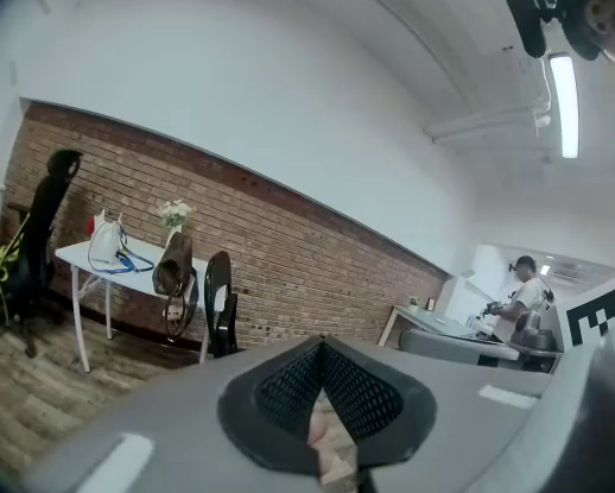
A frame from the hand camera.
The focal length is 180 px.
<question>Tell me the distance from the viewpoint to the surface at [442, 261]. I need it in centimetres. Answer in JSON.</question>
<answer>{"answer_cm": 208.1}</answer>
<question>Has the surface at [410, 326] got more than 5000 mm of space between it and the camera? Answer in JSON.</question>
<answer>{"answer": false}</answer>
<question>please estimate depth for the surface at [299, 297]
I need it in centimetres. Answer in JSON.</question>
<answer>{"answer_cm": 147.1}</answer>
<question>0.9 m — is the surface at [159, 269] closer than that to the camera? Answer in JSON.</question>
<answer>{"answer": true}</answer>
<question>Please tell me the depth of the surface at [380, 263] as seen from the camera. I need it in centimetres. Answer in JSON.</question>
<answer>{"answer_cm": 177.7}</answer>
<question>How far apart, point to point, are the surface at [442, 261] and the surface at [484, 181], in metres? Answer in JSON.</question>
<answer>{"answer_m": 1.795}</answer>
